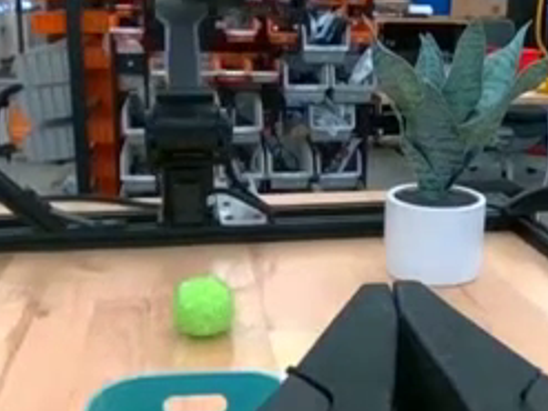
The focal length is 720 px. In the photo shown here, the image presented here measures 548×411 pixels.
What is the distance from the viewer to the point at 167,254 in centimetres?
72.2

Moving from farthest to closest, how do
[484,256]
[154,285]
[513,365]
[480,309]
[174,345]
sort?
[484,256] > [154,285] > [480,309] > [174,345] > [513,365]

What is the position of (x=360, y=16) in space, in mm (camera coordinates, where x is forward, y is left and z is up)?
(2123, -261, 565)

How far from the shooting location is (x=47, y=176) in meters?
2.684

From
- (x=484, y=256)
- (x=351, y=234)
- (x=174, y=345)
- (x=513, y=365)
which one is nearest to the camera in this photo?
(x=513, y=365)

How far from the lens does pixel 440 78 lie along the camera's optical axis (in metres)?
0.626

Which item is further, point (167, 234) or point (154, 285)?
point (167, 234)

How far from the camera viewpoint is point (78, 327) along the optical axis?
0.564 m

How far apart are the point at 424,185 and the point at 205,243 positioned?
234 mm

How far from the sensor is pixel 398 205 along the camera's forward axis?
655 millimetres

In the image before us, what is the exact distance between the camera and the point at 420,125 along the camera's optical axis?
0.635m

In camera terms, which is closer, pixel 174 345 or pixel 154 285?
pixel 174 345

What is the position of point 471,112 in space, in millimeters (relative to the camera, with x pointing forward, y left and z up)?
(621, -174, 82)

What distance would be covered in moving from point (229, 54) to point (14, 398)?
1797 mm

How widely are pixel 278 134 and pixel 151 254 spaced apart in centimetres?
155.3

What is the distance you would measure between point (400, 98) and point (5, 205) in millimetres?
398

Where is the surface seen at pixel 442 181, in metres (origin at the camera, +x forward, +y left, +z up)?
(0.655, -0.156, 0.023)

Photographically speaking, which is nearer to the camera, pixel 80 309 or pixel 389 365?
pixel 389 365

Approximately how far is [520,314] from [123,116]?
6.753 feet

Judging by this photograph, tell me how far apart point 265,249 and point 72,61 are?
1882mm

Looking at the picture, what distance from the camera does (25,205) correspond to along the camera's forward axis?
723 millimetres

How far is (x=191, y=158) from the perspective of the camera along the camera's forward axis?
2.442 feet

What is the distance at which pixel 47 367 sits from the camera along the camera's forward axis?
0.505 m
